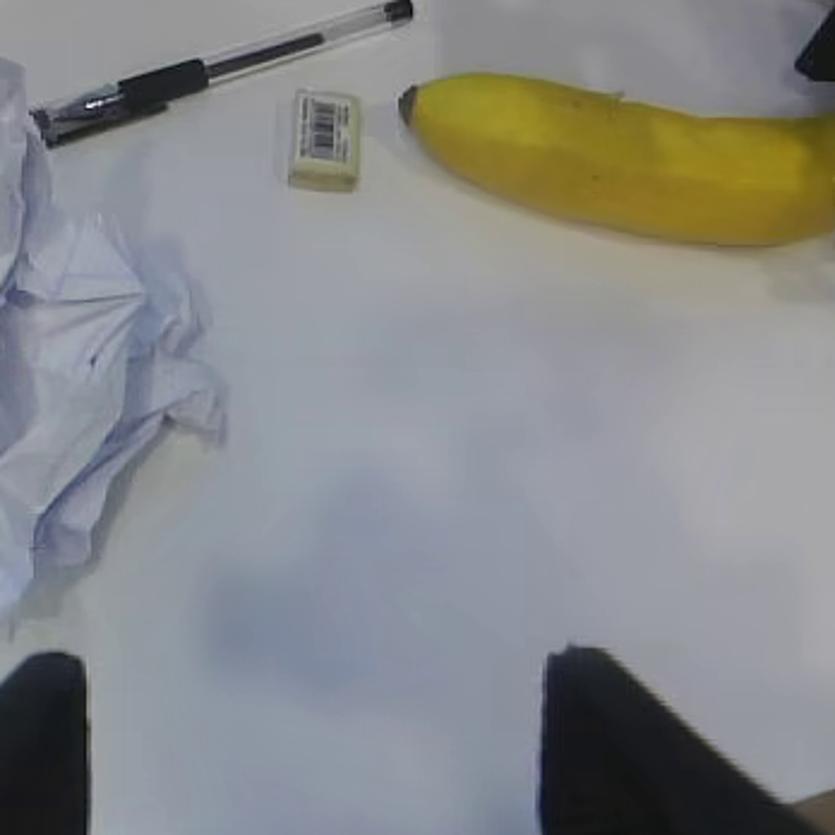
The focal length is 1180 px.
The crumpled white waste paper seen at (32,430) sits 19.4 cm from the gripper's fingertips.
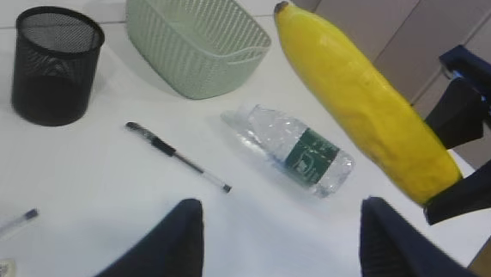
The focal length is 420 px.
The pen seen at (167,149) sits 41.5 cm from the gripper's fingertips.
